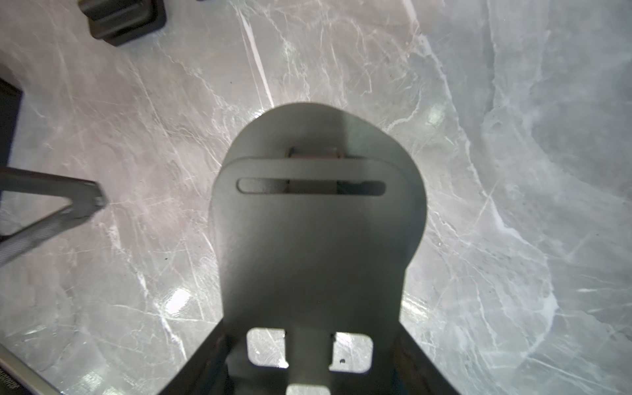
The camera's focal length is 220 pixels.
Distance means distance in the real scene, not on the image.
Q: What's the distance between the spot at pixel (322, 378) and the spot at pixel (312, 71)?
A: ~196 mm
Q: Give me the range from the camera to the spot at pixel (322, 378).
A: ~83 mm
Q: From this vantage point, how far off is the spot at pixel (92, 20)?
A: ~202 mm
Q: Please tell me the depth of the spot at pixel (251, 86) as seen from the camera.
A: ~204 mm
